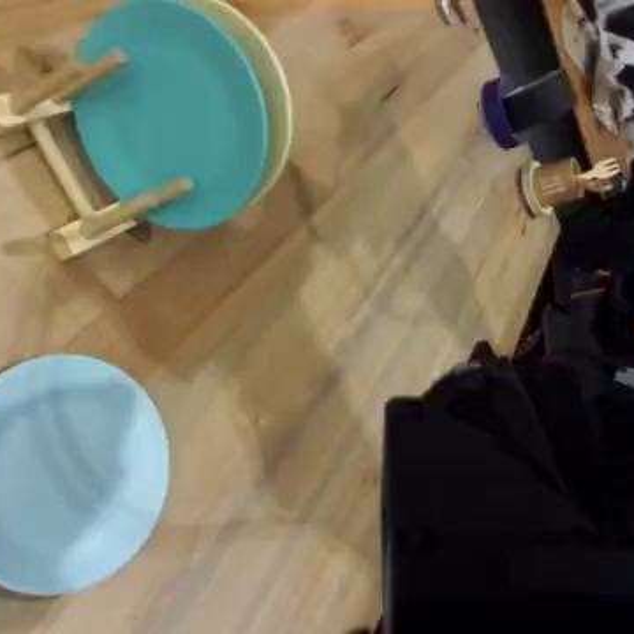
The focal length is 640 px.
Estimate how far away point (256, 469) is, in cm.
42.6
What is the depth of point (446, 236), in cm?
70.7
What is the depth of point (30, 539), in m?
0.30
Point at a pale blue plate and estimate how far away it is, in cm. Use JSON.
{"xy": [53, 478], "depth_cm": 31.4}
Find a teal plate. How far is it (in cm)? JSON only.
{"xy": [171, 117], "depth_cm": 32.8}
